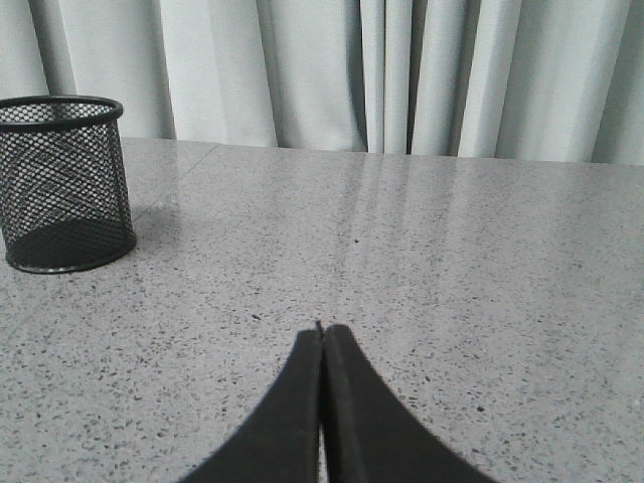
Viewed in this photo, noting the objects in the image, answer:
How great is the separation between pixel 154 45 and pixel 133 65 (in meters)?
0.036

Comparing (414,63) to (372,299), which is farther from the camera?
(414,63)

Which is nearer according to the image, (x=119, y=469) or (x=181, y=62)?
(x=119, y=469)

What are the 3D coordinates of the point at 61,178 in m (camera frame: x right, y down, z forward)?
(-0.165, -0.033, 0.311)

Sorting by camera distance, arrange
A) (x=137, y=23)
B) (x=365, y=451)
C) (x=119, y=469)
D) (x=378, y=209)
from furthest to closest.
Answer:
(x=137, y=23), (x=378, y=209), (x=119, y=469), (x=365, y=451)

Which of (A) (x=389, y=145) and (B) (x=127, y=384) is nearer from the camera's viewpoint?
(B) (x=127, y=384)

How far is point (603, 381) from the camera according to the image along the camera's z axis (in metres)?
0.241

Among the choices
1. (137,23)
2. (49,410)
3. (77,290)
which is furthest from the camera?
(137,23)

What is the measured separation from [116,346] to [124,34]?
1.520 feet

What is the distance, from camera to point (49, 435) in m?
0.201

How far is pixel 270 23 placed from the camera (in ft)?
1.964

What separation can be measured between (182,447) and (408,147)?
0.518m

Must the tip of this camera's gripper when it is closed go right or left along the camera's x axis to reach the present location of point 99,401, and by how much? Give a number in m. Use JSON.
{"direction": "left", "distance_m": 0.100}

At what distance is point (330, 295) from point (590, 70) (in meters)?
0.458

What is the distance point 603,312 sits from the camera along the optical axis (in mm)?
297

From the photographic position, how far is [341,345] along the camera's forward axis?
10.1cm

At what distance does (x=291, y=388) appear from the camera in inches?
3.34

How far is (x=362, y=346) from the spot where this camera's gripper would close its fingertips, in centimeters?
14.6

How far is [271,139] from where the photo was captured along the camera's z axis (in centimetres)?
62.9

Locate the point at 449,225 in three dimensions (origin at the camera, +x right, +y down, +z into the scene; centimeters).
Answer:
(10.2, -0.4, 40.8)

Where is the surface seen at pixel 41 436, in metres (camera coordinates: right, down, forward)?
(-0.114, 0.083, 0.200)

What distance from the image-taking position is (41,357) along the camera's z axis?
0.798 feet

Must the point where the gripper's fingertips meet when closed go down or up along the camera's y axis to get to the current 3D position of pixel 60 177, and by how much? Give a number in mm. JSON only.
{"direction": "up", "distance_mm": 65}

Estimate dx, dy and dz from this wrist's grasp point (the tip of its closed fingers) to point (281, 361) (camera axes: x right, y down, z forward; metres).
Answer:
(-0.023, 0.033, 0.129)

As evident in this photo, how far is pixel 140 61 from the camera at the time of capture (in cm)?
60.5

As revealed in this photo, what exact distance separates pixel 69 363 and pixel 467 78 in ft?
1.751

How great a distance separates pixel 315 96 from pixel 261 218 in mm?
278
